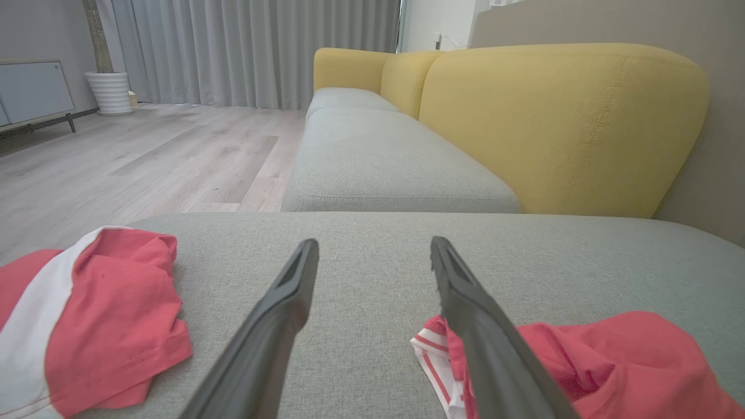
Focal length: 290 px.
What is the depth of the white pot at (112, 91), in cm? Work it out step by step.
True span ≈ 28.9 cm
Edge pixels: (94, 95), (128, 89)
Span in pixels = √((128 - 94)² + (95 - 89)²) = 35 px
Depth = focal length · true span / span in pixels = 290 · 28.9 / 35 = 239.5 cm
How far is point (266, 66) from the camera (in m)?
3.24
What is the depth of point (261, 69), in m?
3.25
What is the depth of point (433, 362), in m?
0.22
